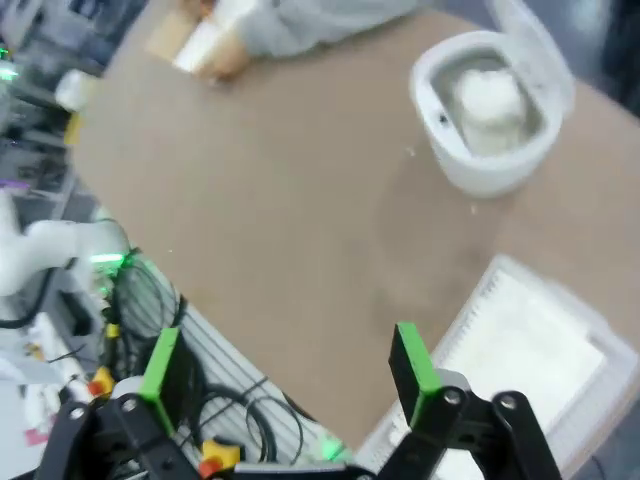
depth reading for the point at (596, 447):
33 cm
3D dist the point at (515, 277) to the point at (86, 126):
94 cm
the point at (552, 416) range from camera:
36 cm
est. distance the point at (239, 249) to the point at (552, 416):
50 cm
